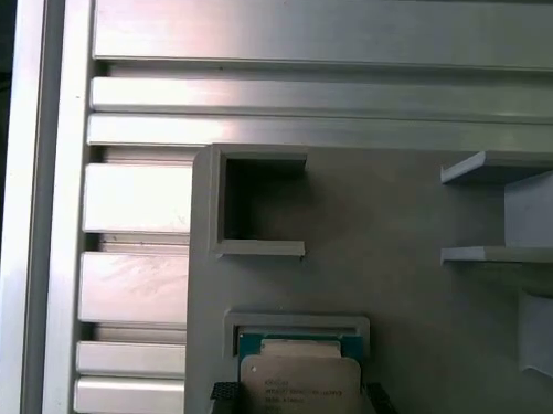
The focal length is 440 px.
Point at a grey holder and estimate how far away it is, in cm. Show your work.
Location: (538, 183)
Endpoints: (510, 152), (510, 261)
Size in the image = 261 - 152 = 109 px
Physical size ≈ 3.7 cm
Depth = focal length · physical size / size in the image = 440 · 3.7 / 109 = 14.9 cm
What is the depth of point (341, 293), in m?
0.186
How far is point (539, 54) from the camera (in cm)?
19.7
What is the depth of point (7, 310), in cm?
19.4
